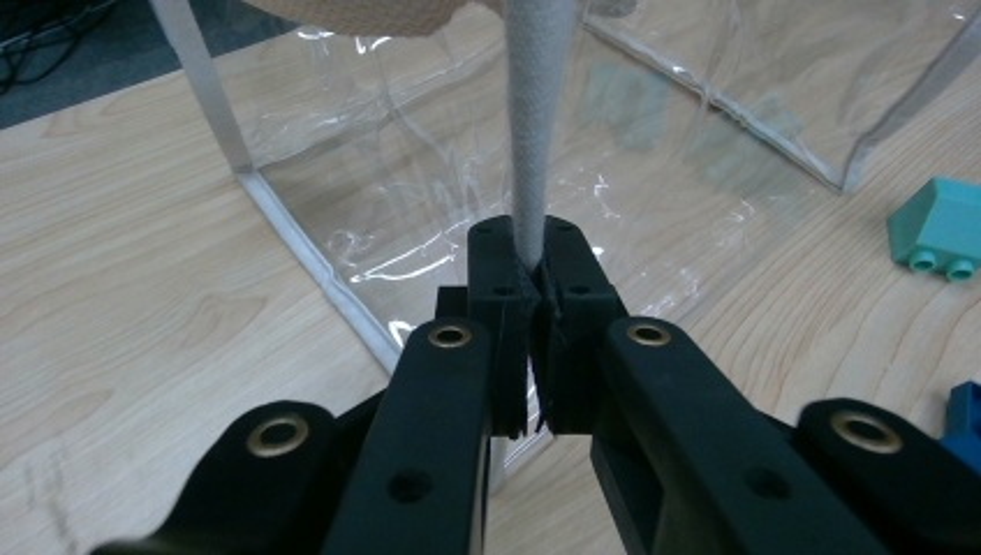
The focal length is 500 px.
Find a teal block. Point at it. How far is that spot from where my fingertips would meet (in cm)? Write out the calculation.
Where the fingertips would meet: pixel (512, 255), depth ≈ 10.8 cm
Teal block: pixel (935, 225), depth ≈ 22.6 cm
Ahead = object depth - fingertip depth = 22.6 - 10.8 = 11.8 cm
Right of the fingertips ≈ 19.7 cm
Down from the fingertips ≈ -1.9 cm
Straight-line distance = √(ahead² + right² + down²) = √(11.8² + 19.7² + (-1.9)²) = 23.0 cm
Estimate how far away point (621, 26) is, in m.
0.34
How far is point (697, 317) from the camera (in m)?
0.22
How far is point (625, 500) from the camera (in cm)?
7.2
